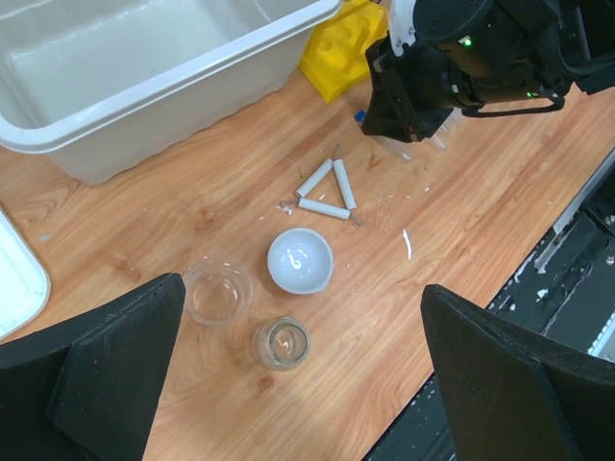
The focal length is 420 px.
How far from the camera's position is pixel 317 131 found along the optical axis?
0.469m

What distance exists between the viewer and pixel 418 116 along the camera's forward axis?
37.8cm

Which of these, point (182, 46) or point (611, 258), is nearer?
point (182, 46)

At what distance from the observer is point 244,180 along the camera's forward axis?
43.5 cm

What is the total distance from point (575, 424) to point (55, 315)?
0.405 meters

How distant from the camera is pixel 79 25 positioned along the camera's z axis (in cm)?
43.1

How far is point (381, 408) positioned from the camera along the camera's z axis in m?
0.404

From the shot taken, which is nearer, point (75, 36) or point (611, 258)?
point (75, 36)

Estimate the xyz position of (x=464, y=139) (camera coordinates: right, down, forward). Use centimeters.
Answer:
(19.2, -11.1, 50.9)

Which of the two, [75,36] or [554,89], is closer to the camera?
[554,89]

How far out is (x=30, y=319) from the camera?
1.168 ft

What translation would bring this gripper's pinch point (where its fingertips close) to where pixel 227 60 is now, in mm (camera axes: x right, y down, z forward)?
(-57, -146, 158)

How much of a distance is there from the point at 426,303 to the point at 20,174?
40.7 cm

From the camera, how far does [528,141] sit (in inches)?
20.82

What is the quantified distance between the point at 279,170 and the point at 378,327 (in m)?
0.194

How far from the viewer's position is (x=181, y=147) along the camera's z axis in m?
0.430

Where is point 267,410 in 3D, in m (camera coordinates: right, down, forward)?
(-0.037, 0.167, 0.382)

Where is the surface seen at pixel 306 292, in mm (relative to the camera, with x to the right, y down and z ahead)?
(-2, 59, 394)

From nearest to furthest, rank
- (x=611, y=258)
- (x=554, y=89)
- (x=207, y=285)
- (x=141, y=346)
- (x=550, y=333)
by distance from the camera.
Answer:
(x=141, y=346)
(x=554, y=89)
(x=207, y=285)
(x=550, y=333)
(x=611, y=258)

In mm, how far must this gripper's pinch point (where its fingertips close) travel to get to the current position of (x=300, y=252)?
260

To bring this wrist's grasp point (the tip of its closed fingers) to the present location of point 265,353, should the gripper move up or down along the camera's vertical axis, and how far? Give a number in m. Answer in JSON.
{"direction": "down", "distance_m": 0.082}

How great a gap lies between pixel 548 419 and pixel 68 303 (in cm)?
39.6

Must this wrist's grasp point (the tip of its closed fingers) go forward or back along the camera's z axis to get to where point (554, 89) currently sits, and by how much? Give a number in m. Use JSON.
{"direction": "forward", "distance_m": 0.137}

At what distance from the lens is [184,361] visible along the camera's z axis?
37.7 cm

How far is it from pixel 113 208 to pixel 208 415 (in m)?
0.214

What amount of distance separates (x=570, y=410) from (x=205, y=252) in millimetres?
371

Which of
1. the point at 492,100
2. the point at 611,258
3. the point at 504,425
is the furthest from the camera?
the point at 611,258
